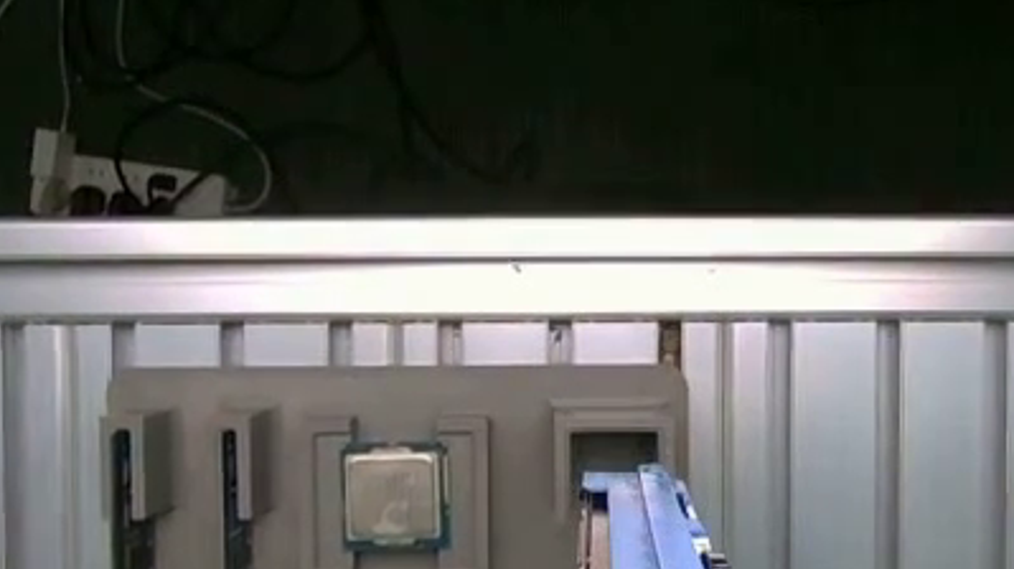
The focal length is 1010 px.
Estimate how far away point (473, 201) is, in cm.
120.2
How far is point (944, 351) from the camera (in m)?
0.37
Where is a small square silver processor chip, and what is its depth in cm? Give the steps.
Pixel: (390, 481)
Edge pixels: (344, 497), (443, 497)
Apparent span = 443 - 344 = 99 px
Real span ≈ 3.4 cm
Distance = focal length * real span / apparent span = 1010 * 3.4 / 99 = 34.7 cm
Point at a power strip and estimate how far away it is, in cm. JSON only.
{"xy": [72, 184], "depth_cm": 117.3}
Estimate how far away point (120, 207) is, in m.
1.17
